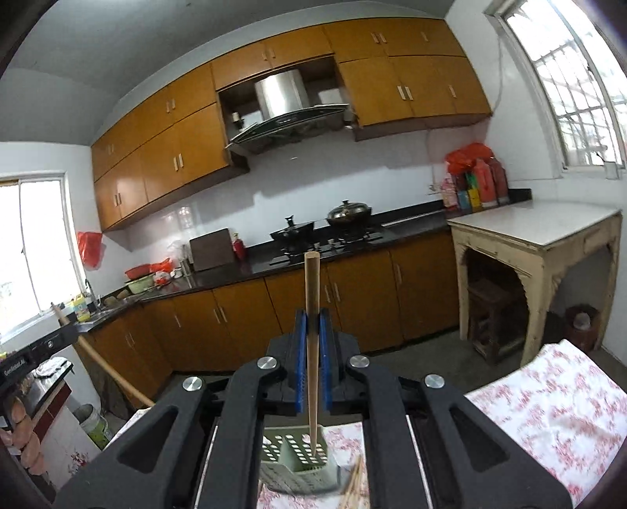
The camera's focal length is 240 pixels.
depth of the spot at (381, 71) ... 1.25m
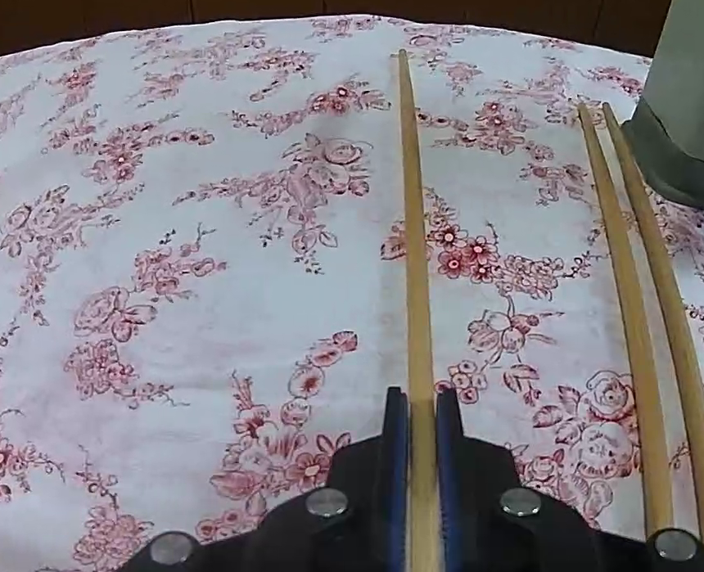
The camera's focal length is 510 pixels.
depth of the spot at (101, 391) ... 0.13m
